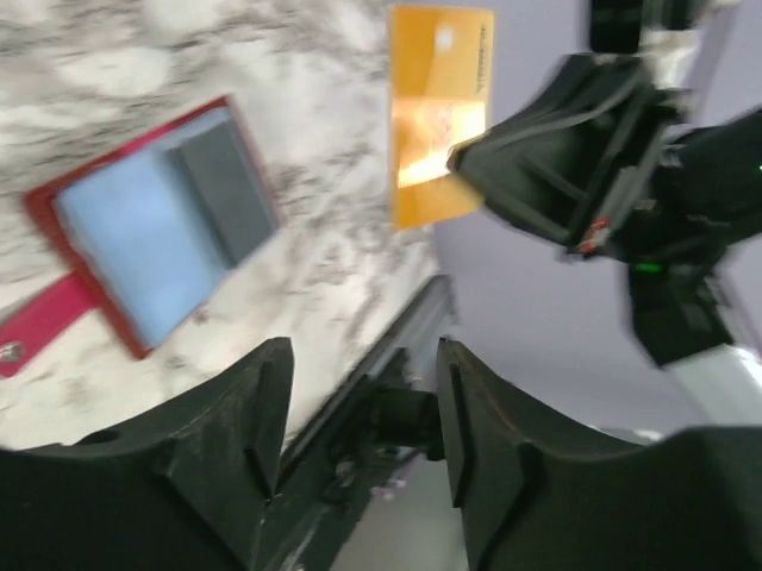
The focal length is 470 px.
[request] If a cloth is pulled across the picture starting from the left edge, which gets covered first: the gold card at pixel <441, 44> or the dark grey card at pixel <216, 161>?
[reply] The dark grey card.
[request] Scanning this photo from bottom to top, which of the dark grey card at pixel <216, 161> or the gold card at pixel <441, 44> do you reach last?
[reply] The gold card.
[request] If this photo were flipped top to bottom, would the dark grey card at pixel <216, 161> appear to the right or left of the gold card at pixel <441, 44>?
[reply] Left.
